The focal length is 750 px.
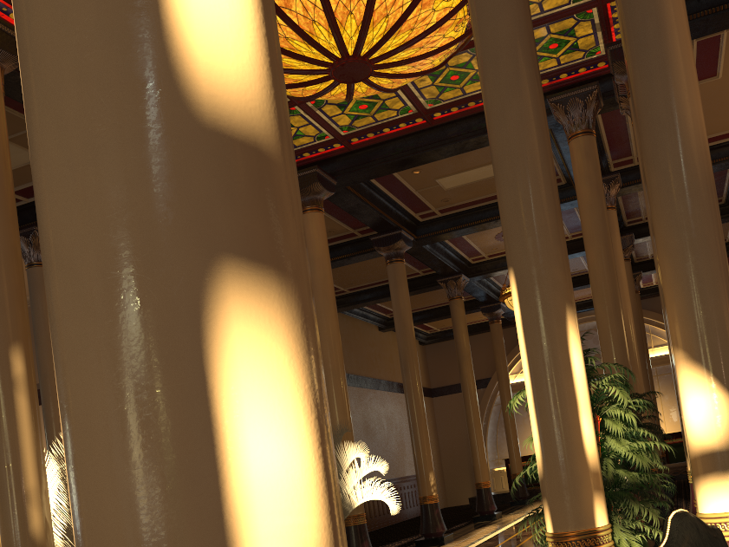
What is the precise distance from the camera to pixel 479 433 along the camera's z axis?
17.3 meters

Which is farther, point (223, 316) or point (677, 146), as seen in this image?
point (677, 146)

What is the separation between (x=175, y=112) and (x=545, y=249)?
11.4 ft

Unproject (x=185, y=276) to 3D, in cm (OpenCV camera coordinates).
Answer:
(-21, 1, 93)

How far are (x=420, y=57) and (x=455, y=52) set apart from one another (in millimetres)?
920

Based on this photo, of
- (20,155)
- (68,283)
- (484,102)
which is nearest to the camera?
(68,283)

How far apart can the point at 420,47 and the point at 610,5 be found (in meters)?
2.30

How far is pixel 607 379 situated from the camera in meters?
4.48

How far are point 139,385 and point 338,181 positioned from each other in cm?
1118

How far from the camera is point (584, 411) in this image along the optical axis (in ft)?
13.2

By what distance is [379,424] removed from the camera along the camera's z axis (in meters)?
21.8

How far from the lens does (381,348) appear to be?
2340 centimetres

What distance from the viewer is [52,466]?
649cm

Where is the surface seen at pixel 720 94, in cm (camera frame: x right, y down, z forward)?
(522, -262, 1145)

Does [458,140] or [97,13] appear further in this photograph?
[458,140]

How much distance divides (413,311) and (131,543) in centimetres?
2212

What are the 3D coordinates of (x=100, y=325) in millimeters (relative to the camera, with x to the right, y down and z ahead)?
(-309, 64, 926)

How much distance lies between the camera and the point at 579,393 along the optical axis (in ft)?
13.2

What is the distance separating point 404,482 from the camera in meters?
22.6

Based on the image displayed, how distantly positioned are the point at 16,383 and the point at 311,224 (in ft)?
20.2

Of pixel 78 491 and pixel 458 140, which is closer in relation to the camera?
pixel 78 491

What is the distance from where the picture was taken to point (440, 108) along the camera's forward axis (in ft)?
35.2

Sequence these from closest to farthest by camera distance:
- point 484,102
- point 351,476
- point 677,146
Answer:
point 677,146, point 484,102, point 351,476
